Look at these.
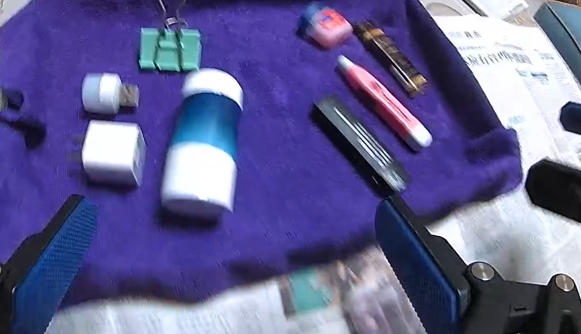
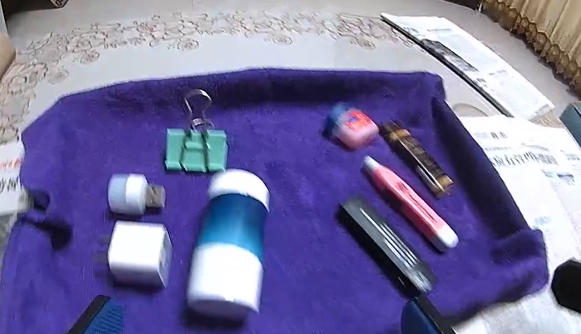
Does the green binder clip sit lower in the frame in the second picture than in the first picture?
Yes.
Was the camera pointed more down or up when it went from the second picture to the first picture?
Down.
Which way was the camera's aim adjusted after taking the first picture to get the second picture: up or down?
Up.
